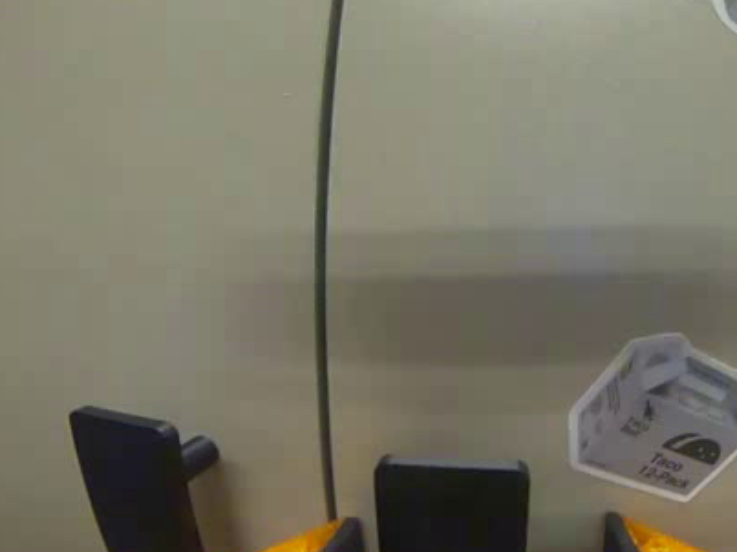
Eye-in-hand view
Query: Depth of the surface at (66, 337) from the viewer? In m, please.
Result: 0.161
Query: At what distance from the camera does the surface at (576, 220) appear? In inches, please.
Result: 4.8
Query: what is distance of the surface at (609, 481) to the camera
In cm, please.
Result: 12.5
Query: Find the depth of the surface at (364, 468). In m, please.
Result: 0.140
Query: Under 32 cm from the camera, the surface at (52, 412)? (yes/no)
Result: Yes.
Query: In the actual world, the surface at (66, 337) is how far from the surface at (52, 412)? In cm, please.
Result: 3.1
